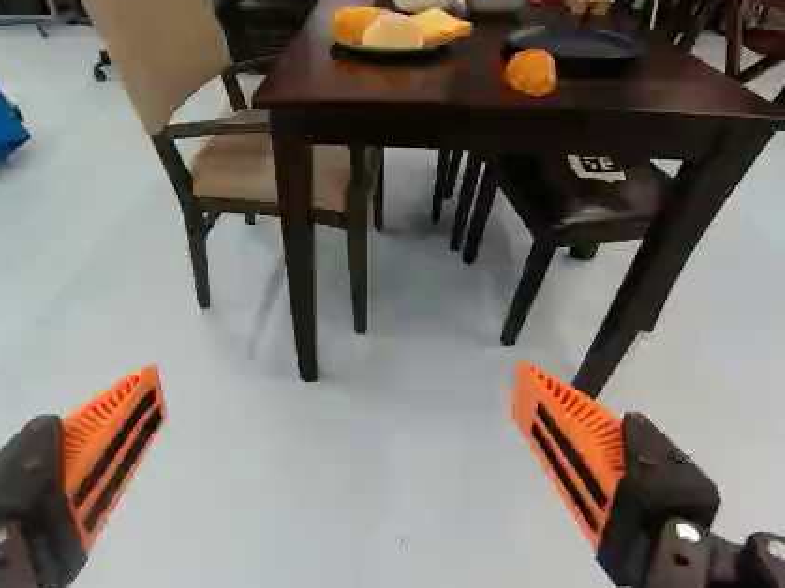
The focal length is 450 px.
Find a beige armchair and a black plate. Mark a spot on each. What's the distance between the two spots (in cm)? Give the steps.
Beige armchair: at (152, 12), depth ≈ 89.6 cm
Black plate: at (585, 53), depth ≈ 83.3 cm
Offset in the image plane ≈ 84.9 cm
Depth offset = 89.6 − 83.3 = 6.3 cm
Total distance = √(offset in the image plane² + depth offset²) = √(84.9² + 6.3²) = 85.1 cm
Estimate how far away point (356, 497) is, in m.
0.941
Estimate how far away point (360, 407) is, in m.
1.097
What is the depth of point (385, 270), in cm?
147.6
